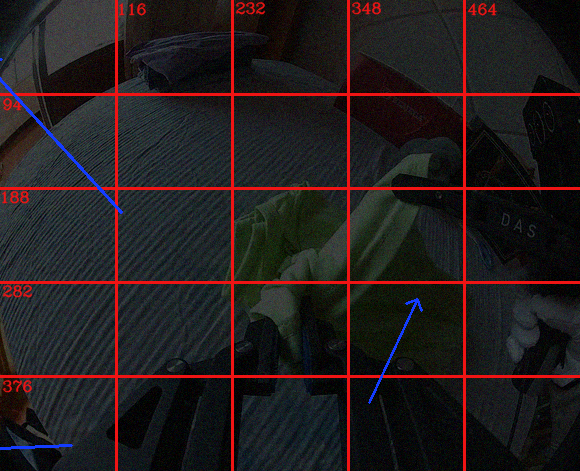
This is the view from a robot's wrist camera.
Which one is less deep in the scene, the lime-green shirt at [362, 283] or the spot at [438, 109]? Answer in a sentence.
Of the lime-green shirt at [362, 283] and the spot at [438, 109], the lower depth value goes to the lime-green shirt at [362, 283].
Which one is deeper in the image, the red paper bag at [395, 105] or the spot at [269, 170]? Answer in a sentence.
When the spot at [269, 170] and the red paper bag at [395, 105] are compared by camera distance, the farther is the red paper bag at [395, 105].
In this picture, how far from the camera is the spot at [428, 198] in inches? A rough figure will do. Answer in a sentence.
The distance from the camera to the spot at [428, 198] is 5 inches.
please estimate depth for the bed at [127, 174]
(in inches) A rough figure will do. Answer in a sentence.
The bed at [127, 174] sits 9 inches from the camera.
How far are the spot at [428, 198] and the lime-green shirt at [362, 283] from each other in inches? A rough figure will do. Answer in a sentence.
The segment joining the spot at [428, 198] and the lime-green shirt at [362, 283] has a length of 3 inches.
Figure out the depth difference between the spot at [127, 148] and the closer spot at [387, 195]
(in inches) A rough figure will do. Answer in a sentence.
The front-to-back separation from the spot at [387, 195] back to the spot at [127, 148] is 4 inches.
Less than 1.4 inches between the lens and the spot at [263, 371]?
no
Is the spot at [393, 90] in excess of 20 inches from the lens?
no
